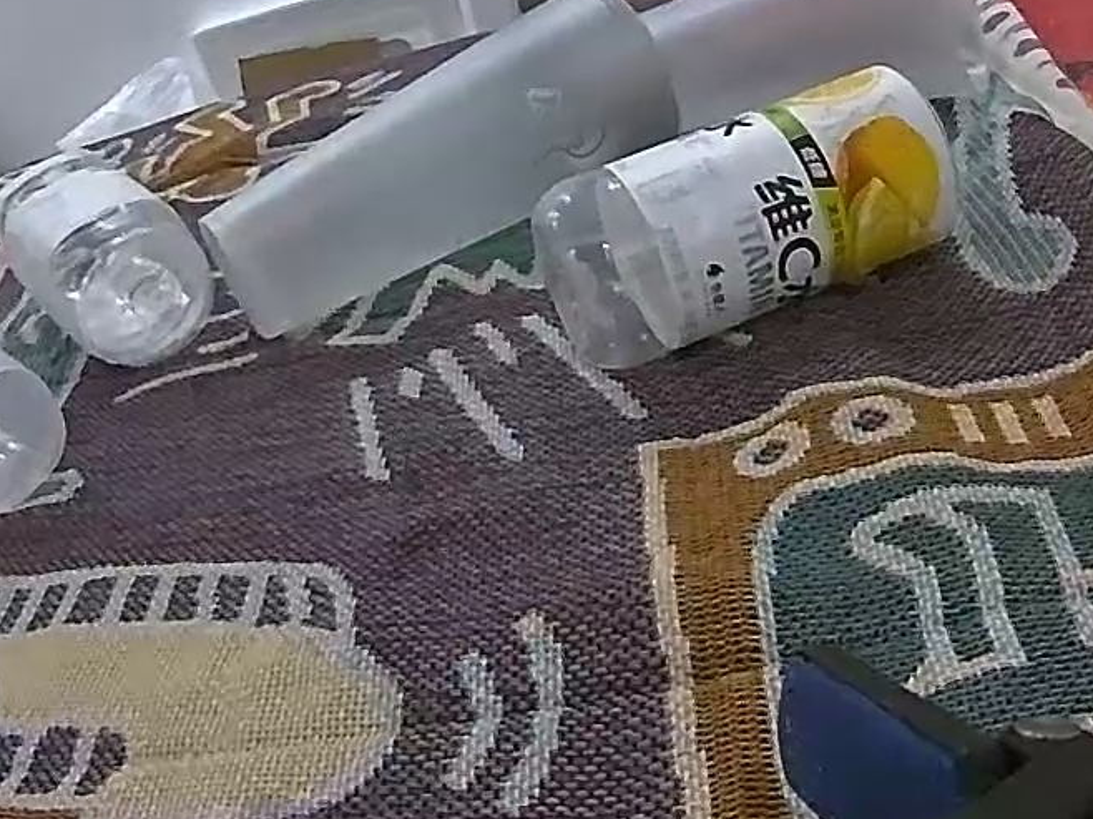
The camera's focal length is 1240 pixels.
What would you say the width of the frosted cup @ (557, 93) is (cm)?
6.6
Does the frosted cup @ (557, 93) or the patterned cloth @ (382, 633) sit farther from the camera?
frosted cup
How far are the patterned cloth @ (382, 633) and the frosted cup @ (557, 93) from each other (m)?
0.241
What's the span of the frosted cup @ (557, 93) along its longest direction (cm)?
18.8
